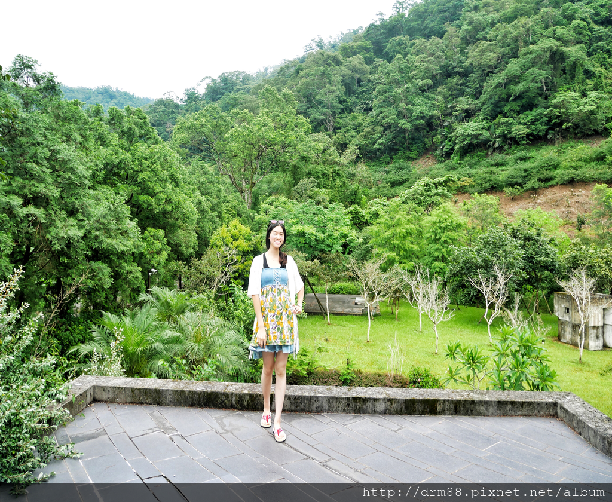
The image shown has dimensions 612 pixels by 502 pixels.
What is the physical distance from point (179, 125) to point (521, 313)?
80.6 feet

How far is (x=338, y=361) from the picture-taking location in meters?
12.5

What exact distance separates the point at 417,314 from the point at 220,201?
12.9 meters

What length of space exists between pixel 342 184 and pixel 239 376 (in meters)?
27.0

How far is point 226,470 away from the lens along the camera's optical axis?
8.38 ft

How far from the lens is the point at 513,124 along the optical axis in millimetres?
36562

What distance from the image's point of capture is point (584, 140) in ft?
110

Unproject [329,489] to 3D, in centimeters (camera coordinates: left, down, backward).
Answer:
(-14, 145, -239)

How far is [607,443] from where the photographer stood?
3.01 metres

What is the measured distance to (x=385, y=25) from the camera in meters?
63.8

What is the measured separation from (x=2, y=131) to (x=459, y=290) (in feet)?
59.8

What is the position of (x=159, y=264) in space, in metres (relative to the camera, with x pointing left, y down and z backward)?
(5.35, 0.49, -14.36)

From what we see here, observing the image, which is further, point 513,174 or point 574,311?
point 513,174

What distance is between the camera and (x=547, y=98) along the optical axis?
37031 millimetres

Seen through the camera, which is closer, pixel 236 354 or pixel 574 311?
pixel 236 354

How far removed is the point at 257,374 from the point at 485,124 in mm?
39029

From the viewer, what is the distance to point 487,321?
17297 millimetres

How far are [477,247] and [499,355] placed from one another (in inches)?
588

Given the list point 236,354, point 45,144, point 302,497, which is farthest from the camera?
point 45,144

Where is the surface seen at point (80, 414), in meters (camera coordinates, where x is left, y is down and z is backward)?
(1.89, 1.37, -3.31)

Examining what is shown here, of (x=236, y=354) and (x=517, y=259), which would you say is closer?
(x=236, y=354)

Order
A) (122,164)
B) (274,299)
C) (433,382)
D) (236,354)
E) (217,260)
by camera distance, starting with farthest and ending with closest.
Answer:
(217,260), (122,164), (236,354), (433,382), (274,299)

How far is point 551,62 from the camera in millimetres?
36875
